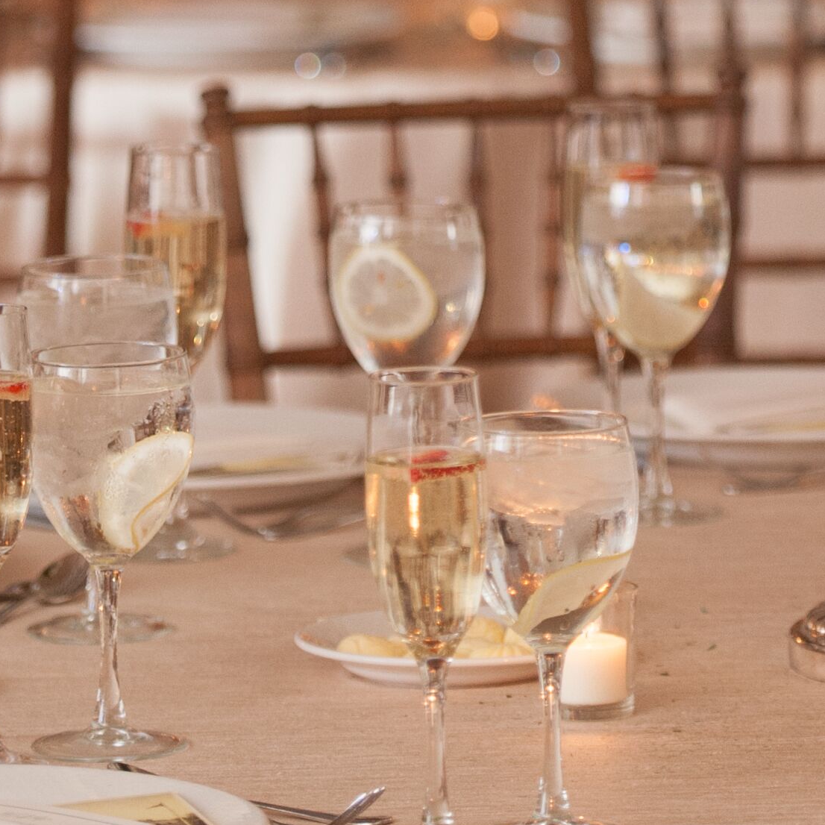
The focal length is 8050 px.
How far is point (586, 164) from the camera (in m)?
4.51
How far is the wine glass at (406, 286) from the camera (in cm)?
441.1
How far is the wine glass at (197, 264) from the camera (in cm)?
440.3
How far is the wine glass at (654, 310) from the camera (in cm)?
438.9
